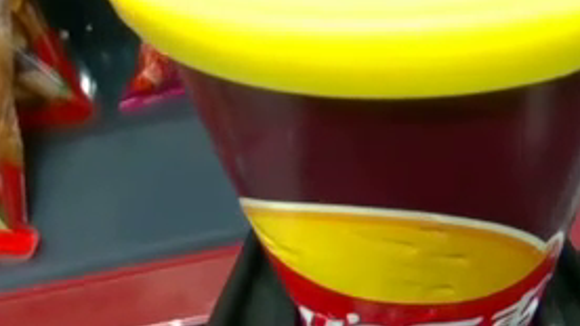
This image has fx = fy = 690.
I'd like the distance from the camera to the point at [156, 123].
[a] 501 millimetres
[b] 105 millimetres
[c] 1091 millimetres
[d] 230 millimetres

[a] 501 millimetres

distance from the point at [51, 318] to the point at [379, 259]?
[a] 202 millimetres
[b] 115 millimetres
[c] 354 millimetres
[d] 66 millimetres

[c] 354 millimetres

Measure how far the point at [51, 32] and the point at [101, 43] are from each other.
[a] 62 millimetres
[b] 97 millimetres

[a] 62 millimetres

